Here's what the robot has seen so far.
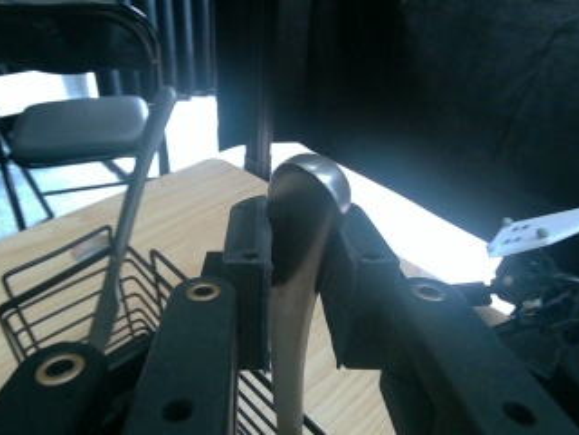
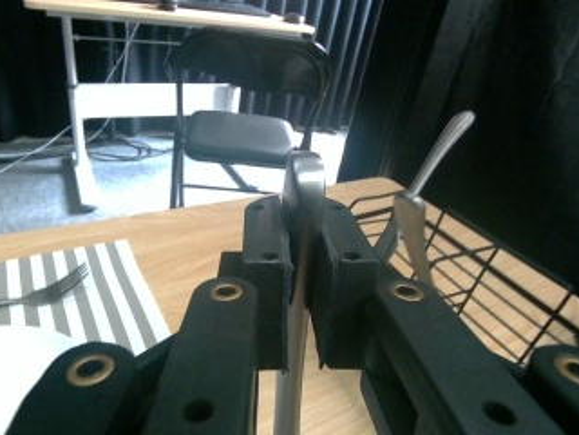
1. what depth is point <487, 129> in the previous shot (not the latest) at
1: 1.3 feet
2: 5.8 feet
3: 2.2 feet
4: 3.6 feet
4: 3.6 feet
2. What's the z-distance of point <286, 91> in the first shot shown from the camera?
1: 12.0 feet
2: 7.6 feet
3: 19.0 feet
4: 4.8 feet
4: 4.8 feet
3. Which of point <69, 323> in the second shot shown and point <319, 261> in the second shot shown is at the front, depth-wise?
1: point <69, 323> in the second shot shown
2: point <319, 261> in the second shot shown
2: point <319, 261> in the second shot shown
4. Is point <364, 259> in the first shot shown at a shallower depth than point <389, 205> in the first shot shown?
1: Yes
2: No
1: Yes
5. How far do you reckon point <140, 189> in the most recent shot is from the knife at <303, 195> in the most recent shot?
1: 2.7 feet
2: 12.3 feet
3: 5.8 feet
3: 5.8 feet
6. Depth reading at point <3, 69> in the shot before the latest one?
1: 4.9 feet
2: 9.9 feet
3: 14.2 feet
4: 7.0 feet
1: 4.9 feet
